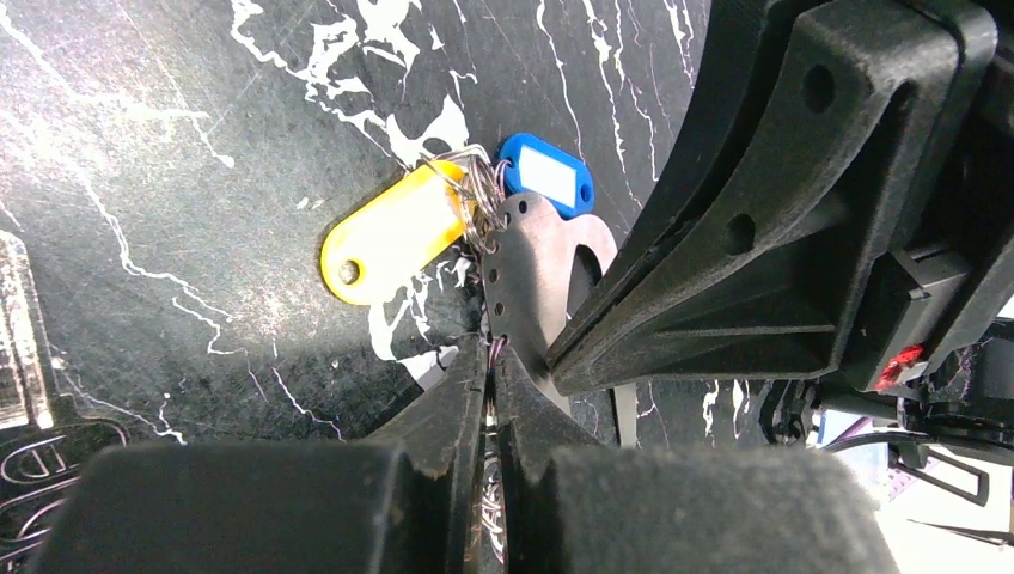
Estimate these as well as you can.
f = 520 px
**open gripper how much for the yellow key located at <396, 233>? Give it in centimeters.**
2.2 centimeters

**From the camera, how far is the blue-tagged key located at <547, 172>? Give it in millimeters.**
169 millimeters

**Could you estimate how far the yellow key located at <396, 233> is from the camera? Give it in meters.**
0.130 meters

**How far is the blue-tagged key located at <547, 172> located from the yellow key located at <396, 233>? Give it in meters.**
0.062 meters

